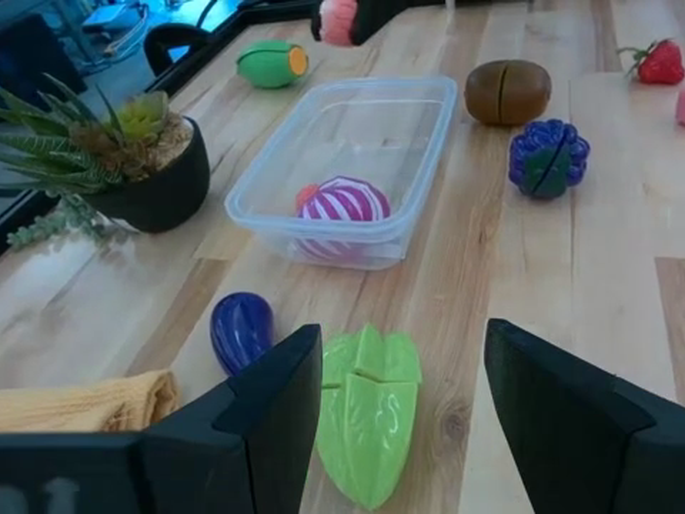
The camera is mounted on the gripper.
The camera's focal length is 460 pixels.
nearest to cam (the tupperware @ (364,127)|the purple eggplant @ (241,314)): The purple eggplant
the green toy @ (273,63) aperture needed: 0.048 meters
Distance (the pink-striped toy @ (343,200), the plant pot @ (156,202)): 0.149 meters
